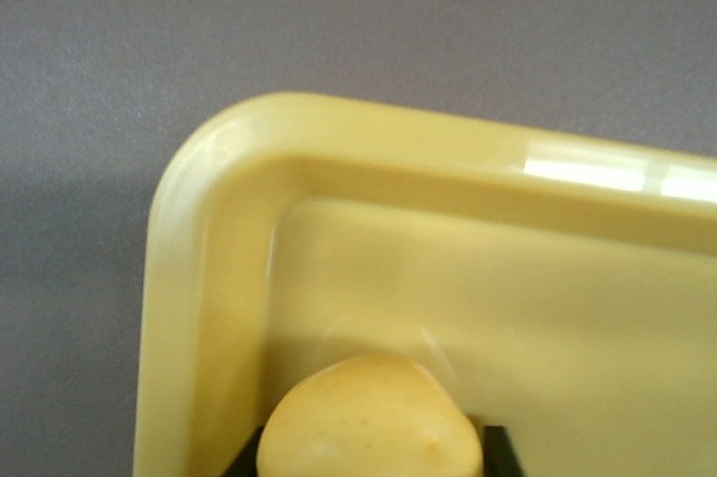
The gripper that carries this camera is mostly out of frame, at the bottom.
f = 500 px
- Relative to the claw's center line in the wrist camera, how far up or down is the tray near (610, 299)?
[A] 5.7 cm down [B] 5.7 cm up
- B
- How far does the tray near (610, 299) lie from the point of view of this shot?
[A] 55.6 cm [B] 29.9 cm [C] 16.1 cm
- C
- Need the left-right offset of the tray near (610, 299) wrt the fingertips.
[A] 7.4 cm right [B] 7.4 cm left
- A
